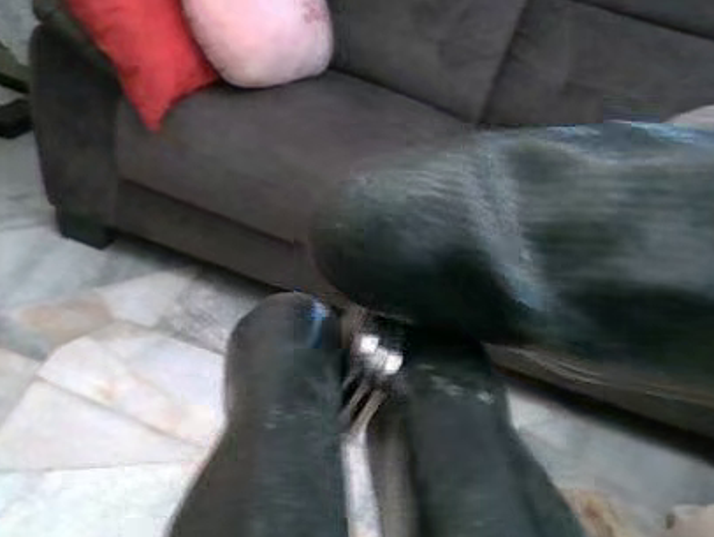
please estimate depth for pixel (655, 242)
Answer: 7.9 cm
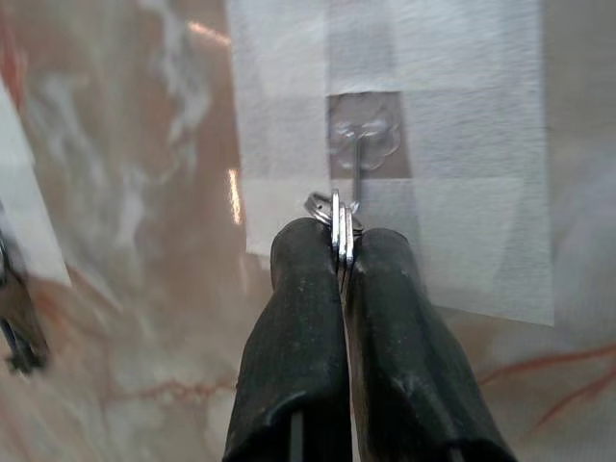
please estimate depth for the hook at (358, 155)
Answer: 12.2 cm
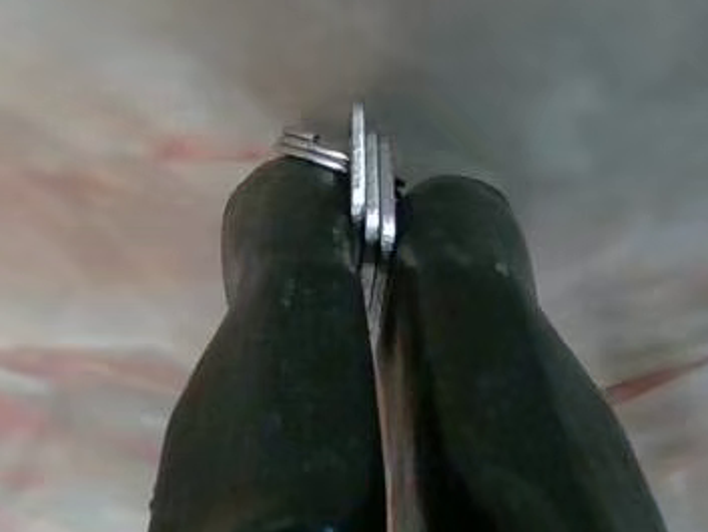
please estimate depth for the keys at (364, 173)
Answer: 8.9 cm
